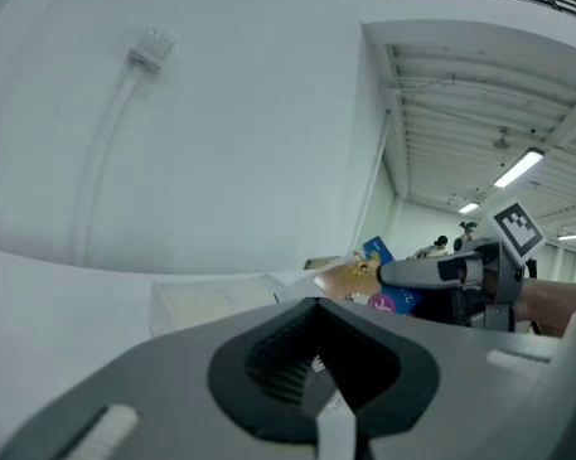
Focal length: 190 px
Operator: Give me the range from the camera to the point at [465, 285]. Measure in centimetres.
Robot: ~14.1 centimetres
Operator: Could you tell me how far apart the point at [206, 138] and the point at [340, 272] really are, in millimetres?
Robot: ~515 millimetres
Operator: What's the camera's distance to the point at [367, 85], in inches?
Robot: ~46.4 inches
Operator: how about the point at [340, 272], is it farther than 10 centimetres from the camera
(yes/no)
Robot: yes
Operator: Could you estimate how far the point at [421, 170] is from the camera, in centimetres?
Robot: ~333.8 centimetres
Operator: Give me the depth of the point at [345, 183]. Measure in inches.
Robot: ~54.7 inches
